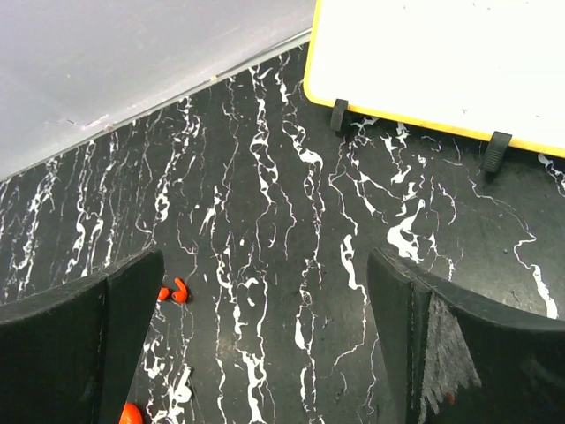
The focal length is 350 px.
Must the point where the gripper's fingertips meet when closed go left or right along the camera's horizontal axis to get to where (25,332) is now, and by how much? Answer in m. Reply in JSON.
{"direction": "left", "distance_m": 0.041}

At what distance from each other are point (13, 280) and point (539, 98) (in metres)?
0.746

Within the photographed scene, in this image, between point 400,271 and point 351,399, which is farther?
point 351,399

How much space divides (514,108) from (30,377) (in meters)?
0.324

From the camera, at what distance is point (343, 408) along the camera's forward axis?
287mm

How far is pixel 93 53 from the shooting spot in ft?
1.594

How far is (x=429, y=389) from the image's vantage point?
0.298ft

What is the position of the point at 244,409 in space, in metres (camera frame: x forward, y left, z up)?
(0.324, 0.036, -0.182)

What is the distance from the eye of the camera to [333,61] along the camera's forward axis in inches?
13.85

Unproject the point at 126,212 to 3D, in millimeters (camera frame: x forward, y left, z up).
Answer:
(502, 227, 4)

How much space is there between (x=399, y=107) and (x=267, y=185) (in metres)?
0.164

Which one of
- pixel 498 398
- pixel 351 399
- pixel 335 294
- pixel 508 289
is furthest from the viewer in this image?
pixel 335 294

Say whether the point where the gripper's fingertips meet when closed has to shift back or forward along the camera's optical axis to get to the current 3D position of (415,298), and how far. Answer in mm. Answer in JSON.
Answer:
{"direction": "back", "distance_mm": 50}

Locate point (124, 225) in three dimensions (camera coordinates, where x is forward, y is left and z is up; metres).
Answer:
(0.494, 0.226, -0.015)

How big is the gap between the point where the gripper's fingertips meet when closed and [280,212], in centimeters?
23.3

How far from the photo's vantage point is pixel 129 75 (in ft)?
1.729

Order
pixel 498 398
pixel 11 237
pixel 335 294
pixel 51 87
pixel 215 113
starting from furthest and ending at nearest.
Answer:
pixel 11 237, pixel 51 87, pixel 215 113, pixel 335 294, pixel 498 398

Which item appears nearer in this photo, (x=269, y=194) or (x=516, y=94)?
(x=516, y=94)

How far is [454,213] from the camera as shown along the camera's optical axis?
299 mm

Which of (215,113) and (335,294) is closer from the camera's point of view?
(335,294)

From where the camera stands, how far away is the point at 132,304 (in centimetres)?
11.7

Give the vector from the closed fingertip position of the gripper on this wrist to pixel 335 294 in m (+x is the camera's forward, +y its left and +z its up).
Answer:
(0.173, -0.057, -0.057)

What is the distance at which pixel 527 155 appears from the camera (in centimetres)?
28.8

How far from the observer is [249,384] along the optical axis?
33.1cm

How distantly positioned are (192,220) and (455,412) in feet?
1.282

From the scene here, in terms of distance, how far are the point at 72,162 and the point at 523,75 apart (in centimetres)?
66.7

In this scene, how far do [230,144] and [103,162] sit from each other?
260mm
